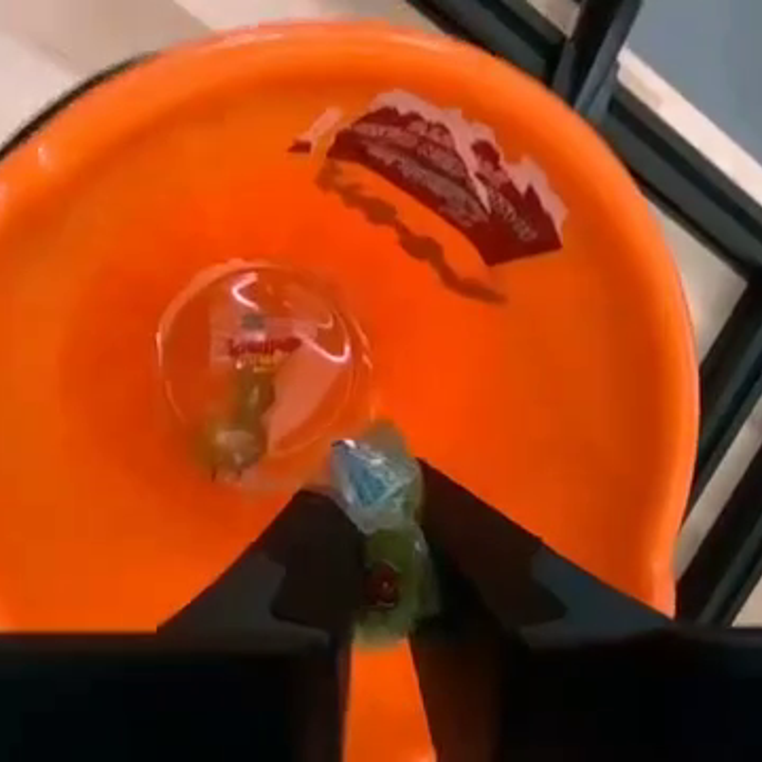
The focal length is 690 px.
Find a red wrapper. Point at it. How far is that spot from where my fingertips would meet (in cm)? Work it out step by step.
Where the fingertips would meet: pixel (390, 492), depth ≈ 10.9 cm
Red wrapper: pixel (432, 157), depth ≈ 17.0 cm
Ahead = object depth - fingertip depth = 17.0 - 10.9 = 6.1 cm
Right of the fingertips ≈ 1.7 cm
Down from the fingertips ≈ -7.2 cm
Straight-line distance = sqrt(ahead^2 + right^2 + down^2) = sqrt(6.1^2 + 1.7^2 + (-7.2)^2) = 9.6 cm
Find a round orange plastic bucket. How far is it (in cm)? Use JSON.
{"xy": [73, 276], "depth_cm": 16.0}
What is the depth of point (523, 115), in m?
0.14
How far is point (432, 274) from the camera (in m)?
0.23
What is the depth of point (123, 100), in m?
0.12
